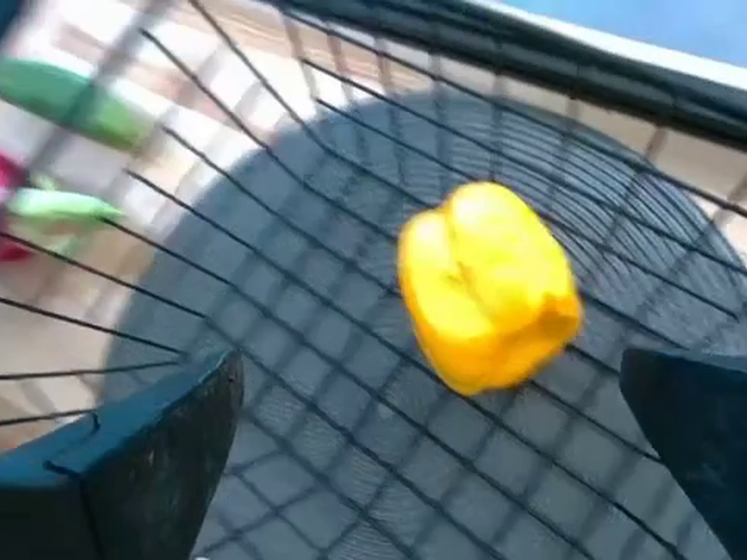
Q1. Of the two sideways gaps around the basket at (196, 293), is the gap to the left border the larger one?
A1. no

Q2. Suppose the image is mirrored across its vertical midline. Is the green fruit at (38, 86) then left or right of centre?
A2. right

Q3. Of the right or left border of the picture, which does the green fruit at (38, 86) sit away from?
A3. right

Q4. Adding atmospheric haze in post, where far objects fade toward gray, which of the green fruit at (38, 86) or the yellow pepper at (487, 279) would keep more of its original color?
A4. the yellow pepper

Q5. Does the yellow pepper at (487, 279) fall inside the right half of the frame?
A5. yes

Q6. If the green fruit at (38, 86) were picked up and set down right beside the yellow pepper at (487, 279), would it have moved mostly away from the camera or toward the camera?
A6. toward the camera

